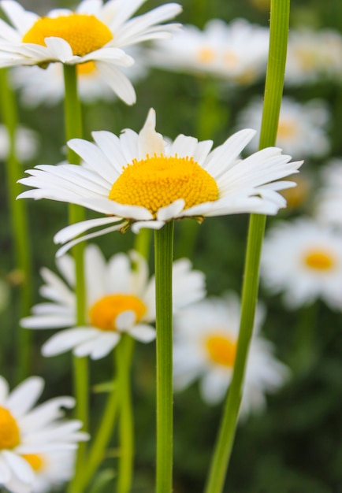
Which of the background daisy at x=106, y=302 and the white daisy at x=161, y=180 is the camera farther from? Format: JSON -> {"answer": "background daisy"}
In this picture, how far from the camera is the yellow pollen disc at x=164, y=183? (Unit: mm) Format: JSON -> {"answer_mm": 217}
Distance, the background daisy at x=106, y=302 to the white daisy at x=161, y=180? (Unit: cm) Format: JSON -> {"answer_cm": 8.0}
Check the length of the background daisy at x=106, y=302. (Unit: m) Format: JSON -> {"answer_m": 0.047}
